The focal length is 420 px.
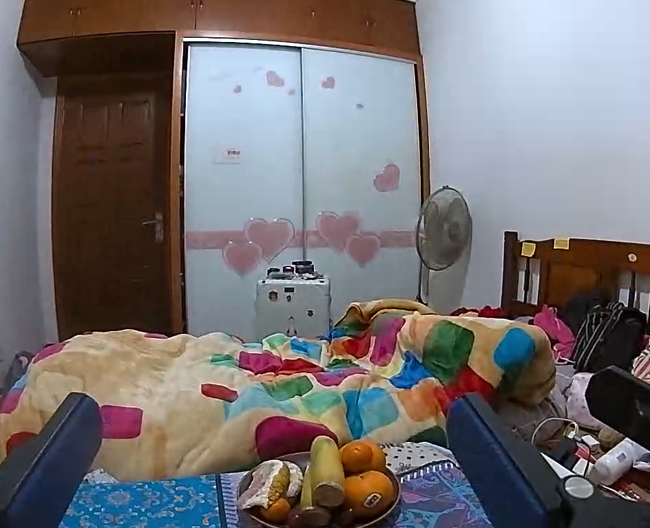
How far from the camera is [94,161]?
2501mm

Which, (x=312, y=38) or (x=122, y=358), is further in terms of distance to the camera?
(x=312, y=38)

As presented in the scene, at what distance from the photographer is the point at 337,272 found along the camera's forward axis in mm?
2438

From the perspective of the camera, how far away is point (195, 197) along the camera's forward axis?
2206 millimetres

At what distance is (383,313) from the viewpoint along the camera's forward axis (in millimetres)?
1299

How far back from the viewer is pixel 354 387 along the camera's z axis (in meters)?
0.908

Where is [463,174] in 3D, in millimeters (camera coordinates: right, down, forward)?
(771, -493, 2229)

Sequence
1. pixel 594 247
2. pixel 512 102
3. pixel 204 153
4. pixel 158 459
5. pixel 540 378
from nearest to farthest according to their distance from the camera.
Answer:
pixel 158 459, pixel 540 378, pixel 594 247, pixel 512 102, pixel 204 153

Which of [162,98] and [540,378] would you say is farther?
[162,98]

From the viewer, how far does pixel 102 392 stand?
74.8 centimetres

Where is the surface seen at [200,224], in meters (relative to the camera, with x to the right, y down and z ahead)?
(-0.670, -0.220, 2.223)

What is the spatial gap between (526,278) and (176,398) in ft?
5.201

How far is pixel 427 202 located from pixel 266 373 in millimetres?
1278

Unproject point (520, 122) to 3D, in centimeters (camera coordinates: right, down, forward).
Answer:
(92.6, -65.6, 174.9)

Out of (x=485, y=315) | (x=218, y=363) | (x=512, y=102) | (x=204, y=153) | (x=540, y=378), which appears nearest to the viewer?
(x=540, y=378)

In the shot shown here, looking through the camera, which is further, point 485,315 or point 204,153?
point 204,153

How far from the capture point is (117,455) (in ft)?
2.051

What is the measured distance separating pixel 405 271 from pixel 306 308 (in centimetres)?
81.1

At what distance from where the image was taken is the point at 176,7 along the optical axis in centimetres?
202.1

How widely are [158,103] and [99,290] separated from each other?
1.350 m

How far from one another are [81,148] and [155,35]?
974 mm

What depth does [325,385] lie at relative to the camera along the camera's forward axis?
94.0 centimetres

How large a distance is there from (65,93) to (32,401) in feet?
8.434
